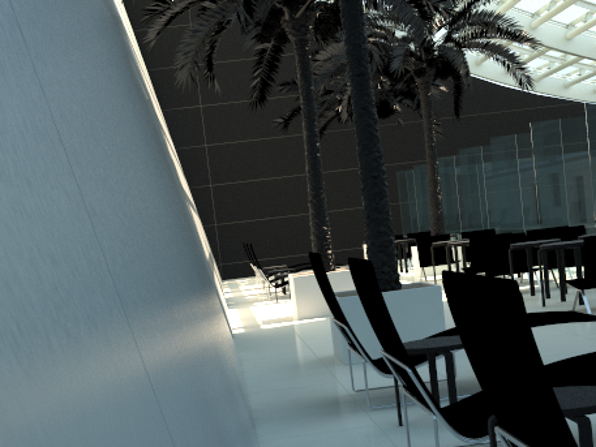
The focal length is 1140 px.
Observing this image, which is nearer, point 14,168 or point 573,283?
point 14,168

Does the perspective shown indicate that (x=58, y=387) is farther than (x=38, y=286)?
No

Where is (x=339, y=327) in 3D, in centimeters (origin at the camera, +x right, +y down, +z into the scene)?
(33, 82, 887)

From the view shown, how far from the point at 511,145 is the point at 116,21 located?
12.4 metres

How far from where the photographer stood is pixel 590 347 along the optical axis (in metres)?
10.0

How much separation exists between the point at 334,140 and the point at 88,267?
34.7 m

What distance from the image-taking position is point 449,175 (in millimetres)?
28080

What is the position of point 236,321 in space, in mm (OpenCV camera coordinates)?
(-972, 1559, 17984)

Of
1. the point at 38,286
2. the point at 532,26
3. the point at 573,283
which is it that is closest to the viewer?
the point at 38,286

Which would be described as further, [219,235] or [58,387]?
[219,235]

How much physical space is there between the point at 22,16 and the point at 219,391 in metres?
2.64

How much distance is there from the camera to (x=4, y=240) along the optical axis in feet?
3.36

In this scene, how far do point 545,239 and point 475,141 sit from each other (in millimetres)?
19123

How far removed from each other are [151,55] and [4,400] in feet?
117

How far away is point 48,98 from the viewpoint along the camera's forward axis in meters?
1.91

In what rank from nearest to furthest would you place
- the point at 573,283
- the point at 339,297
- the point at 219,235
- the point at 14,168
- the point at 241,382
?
1. the point at 14,168
2. the point at 241,382
3. the point at 339,297
4. the point at 573,283
5. the point at 219,235

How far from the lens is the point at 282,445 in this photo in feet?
23.2

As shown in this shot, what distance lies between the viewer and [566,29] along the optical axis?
29975 millimetres

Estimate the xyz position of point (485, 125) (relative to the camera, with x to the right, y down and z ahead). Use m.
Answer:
(5.91, -3.02, 36.50)

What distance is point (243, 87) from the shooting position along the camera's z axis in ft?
118

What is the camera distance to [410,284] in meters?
11.8

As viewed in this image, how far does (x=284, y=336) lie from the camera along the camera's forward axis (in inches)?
566

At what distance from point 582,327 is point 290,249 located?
24606mm
